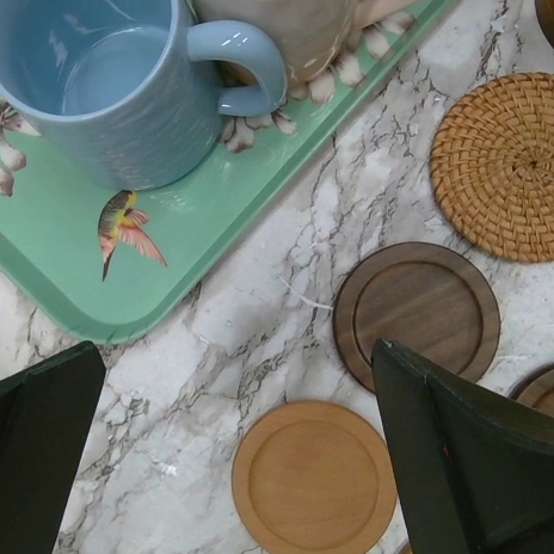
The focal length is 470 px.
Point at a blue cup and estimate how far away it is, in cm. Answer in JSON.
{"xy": [115, 78], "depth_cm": 27.5}
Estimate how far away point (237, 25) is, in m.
0.197
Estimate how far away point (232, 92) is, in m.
0.249
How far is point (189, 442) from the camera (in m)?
0.268
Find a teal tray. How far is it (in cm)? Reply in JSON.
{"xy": [41, 221], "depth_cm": 28.2}
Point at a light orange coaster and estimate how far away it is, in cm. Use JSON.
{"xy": [314, 482], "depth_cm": 25.5}
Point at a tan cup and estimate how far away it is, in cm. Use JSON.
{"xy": [308, 30], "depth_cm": 21.3}
